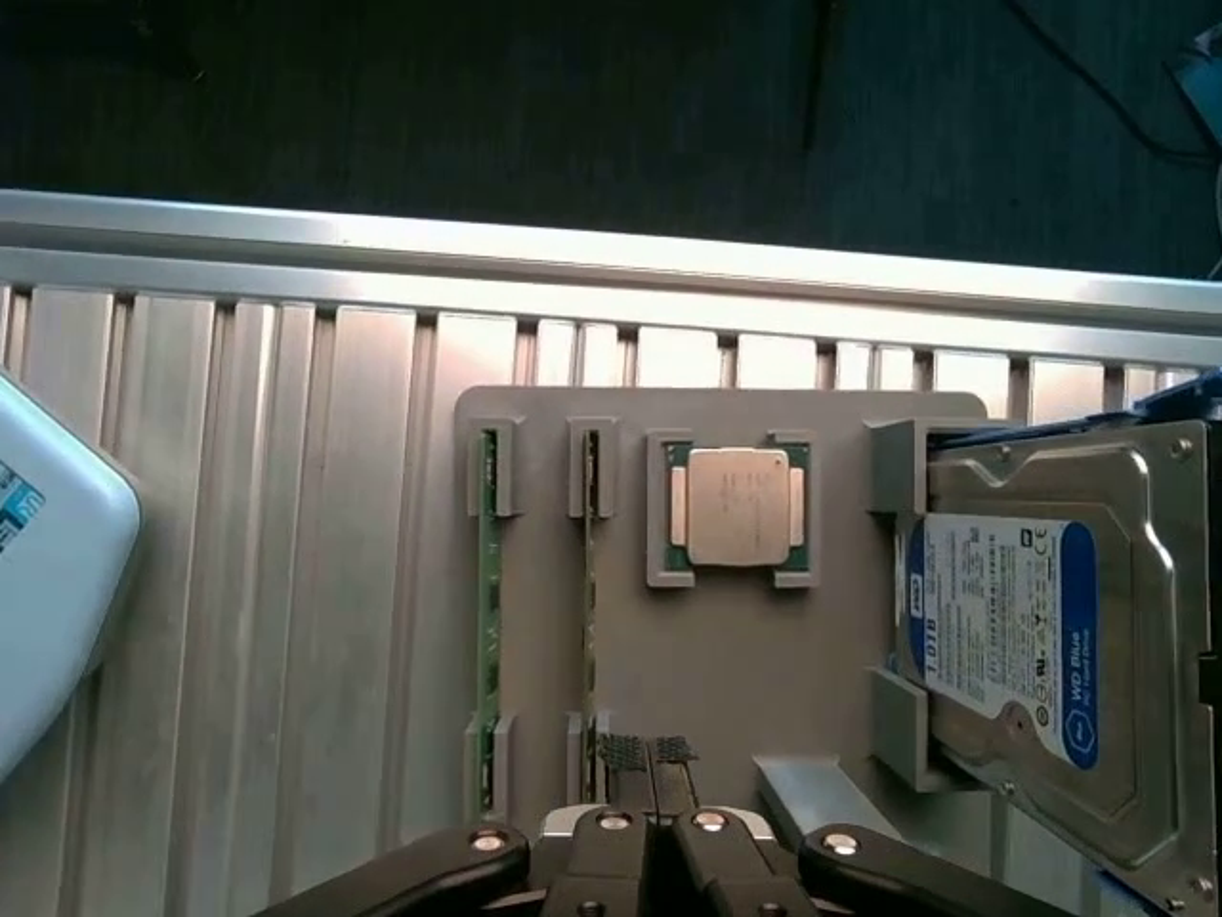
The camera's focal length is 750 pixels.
Q: Rotate the picture so its right edge becomes the top. Is the hard drive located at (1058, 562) now above or below the square silver processor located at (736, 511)?
A: above
Q: If the rule is 'grab the hard drive unless it is closer to the camera than the square silver processor', should the hard drive be grabbed?
A: no
Q: Suppose a robot labels objects in order along a horizontal pass, and the square silver processor gets a later label than the hard drive. Did it start at the right or left?
A: right
Q: If a sonar at the camera pinged, whose echo would come back last, the square silver processor or the hard drive?
A: the square silver processor
